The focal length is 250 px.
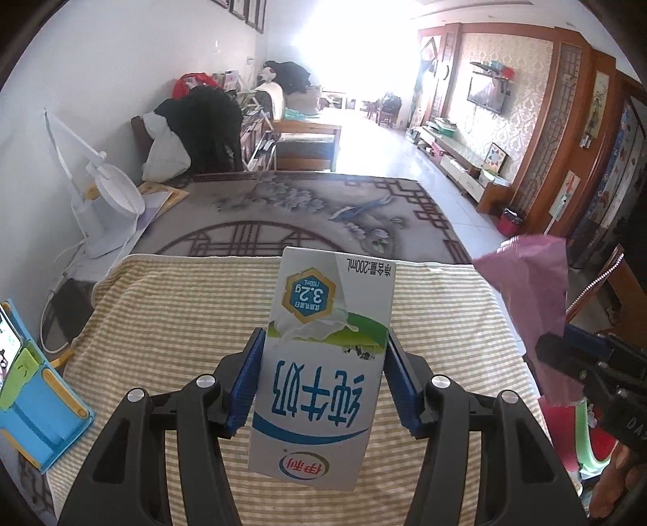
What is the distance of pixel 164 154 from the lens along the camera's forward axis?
526 mm

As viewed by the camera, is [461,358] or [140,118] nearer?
[461,358]

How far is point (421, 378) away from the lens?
0.079m

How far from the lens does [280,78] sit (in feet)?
7.709

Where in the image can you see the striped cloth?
[182, 316]

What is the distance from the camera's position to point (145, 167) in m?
0.492

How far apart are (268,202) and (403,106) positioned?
4.793 meters

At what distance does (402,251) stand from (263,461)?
0.417 metres

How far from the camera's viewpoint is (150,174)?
51.3 cm

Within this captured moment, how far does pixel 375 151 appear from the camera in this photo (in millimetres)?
2983

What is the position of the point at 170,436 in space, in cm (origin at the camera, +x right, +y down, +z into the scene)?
(-17.5, 18.7, 19.8)

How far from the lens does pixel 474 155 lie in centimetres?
240.5

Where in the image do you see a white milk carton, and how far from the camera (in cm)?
(324,364), 9.5 cm

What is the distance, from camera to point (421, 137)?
10.356 ft

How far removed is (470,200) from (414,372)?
9.478 feet

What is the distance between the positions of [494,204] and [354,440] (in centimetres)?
278.5

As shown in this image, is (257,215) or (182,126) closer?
(257,215)

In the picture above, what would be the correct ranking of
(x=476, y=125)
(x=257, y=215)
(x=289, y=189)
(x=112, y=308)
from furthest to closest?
1. (x=476, y=125)
2. (x=289, y=189)
3. (x=257, y=215)
4. (x=112, y=308)

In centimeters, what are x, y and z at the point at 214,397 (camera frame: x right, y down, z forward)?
(-3.5, 4.1, 6.8)
